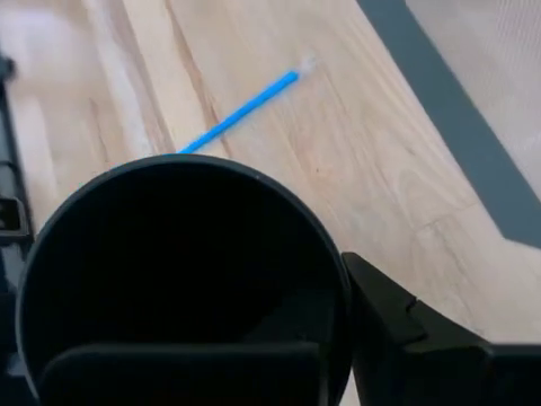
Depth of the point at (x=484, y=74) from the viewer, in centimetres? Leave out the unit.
21

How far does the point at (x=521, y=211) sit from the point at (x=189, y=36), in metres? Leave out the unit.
0.30

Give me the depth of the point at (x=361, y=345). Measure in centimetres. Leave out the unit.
8

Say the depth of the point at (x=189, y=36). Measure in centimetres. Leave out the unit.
33

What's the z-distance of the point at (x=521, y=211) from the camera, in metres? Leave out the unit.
0.19

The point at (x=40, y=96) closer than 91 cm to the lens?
yep

